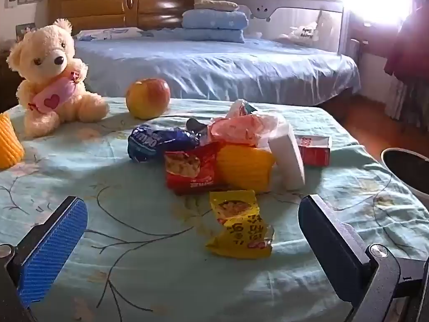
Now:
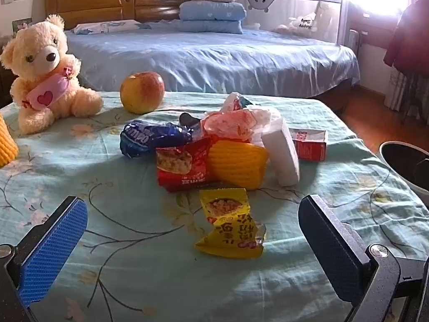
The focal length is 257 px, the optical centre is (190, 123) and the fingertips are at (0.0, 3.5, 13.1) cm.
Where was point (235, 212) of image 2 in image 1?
[245, 213]
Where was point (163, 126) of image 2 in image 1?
[171, 131]
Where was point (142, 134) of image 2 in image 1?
[150, 138]
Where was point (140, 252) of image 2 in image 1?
[150, 253]
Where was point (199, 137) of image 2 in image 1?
[207, 141]
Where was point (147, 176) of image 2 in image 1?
[155, 179]
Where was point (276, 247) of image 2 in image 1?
[284, 248]
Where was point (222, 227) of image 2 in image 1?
[233, 227]
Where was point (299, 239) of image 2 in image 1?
[305, 240]
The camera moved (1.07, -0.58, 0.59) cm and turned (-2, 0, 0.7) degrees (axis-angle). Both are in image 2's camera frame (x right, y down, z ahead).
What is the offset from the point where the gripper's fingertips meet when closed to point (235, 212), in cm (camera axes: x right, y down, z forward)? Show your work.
Same point in image 1: (245, 213)
Lens distortion: too large to triangulate
Estimated depth ≈ 21.6 cm
Right of the camera ≈ 4.0 cm
Down from the camera ≈ 7.9 cm
Offset = (right, down, depth) - fingertips = (4.0, 7.9, 21.6) - (0.0, 3.5, 13.1) = (4.0, 4.4, 8.5) cm
Would closing now pinch that exact spot? no
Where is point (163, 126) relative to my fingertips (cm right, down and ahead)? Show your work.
Same point in image 1: (171, 131)
Lens distortion: small
Corrected for the turn = (171, 131) rotated by (2, 0, -0.7) degrees = (171, 122)
Shift in x = 171 - 163 = 8 px, too small to triangulate
Estimated depth ≈ 35.5 cm
Right of the camera = (x - centre x) × depth / focal length = (163 - 190) × 35.5 / 257 = -3.7 cm
Down from the camera = (y - centre y) × depth / focal length = (126 - 123) × 35.5 / 257 = 0.4 cm
Offset = (right, down, depth) - fingertips = (-3.7, 0.4, 35.5) - (0.0, 3.5, 13.1) = (-3.7, -3.1, 22.4) cm
Would closing now pinch that exact spot? no
